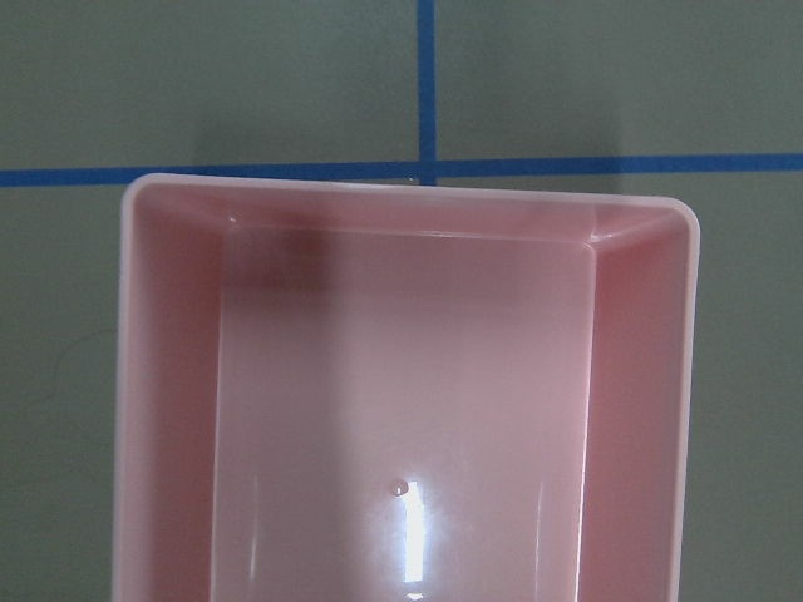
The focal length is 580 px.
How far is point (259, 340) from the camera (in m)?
0.347
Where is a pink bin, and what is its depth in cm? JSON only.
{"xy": [399, 394], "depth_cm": 34.7}
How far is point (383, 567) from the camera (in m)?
0.351
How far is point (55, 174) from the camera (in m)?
0.351
